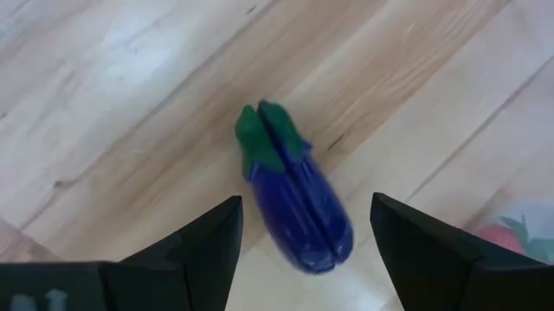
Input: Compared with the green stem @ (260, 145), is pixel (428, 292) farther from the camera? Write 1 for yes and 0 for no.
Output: 0
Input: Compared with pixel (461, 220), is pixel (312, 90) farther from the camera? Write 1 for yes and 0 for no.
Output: 0
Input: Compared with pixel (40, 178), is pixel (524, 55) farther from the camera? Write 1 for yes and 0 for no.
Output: 1
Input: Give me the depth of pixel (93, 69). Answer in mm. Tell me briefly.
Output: The camera is 106 millimeters from pixel (93, 69).
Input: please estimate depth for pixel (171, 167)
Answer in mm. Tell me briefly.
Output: Around 120 millimeters.
